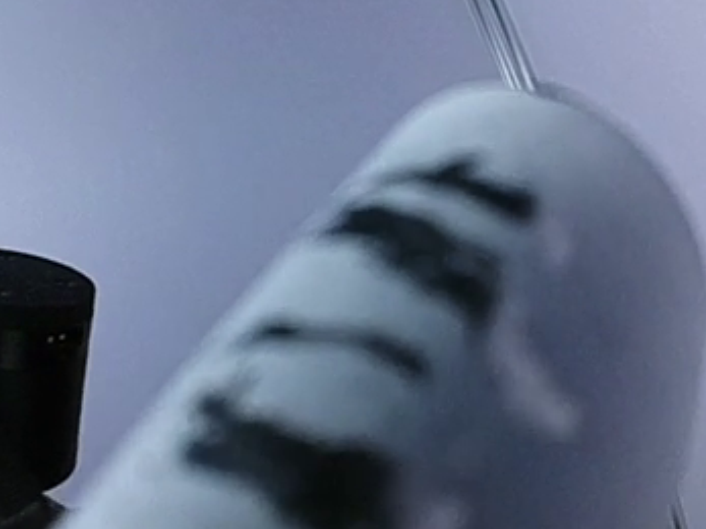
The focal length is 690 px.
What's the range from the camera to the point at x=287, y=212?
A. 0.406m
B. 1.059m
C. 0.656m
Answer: C
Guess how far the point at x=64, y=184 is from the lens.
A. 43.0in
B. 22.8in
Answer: B
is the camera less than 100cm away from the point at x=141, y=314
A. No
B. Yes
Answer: B
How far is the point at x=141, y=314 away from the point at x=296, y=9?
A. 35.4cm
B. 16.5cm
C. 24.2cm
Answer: A
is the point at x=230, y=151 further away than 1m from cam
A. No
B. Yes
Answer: A
